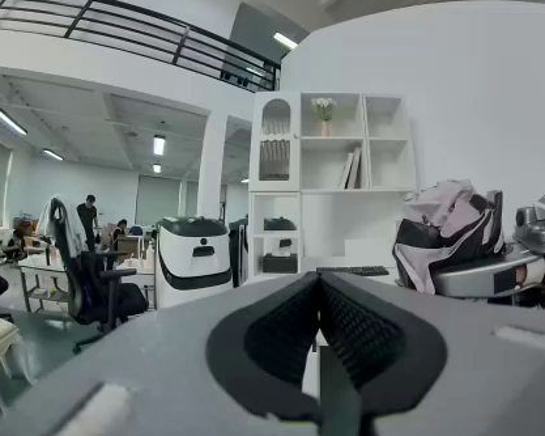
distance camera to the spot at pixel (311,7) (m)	2.92
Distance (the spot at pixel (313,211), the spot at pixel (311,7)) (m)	4.85
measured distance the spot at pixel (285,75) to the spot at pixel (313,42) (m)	0.63
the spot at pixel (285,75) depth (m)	2.45
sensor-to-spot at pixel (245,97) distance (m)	2.39
